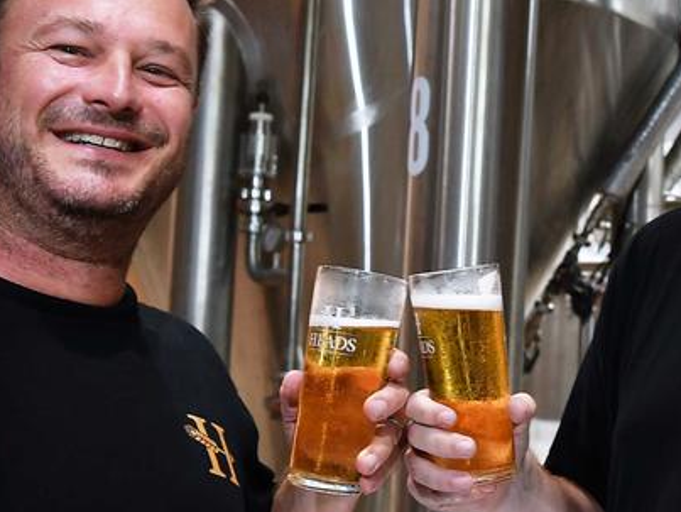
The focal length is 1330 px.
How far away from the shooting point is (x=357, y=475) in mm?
1194

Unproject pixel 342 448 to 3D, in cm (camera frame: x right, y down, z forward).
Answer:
(0, 17, 118)

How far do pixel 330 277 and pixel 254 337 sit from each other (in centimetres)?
176

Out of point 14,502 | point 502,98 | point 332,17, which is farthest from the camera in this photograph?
point 332,17

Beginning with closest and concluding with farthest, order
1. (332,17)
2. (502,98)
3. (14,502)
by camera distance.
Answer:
(14,502)
(502,98)
(332,17)

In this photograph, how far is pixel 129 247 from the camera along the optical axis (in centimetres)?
138

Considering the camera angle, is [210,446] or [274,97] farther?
[274,97]

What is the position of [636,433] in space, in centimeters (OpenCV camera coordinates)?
(30, 18, 132)

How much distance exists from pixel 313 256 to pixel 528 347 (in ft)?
2.23

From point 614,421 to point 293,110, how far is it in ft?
4.85

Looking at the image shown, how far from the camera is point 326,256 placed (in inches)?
115

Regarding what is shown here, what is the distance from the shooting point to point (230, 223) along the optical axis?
2.83 m

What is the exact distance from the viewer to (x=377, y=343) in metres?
1.19

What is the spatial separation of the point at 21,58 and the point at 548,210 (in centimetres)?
200

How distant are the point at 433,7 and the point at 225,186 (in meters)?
0.94

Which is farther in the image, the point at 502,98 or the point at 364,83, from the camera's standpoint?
the point at 364,83

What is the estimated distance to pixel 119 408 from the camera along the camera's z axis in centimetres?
129

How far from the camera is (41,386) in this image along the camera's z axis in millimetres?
1246

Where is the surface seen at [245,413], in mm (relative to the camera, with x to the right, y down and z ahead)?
(-105, 175, 1500)

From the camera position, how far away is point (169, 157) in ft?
4.47

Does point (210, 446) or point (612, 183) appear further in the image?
point (612, 183)

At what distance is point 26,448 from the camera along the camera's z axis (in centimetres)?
121

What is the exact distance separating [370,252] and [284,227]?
195mm
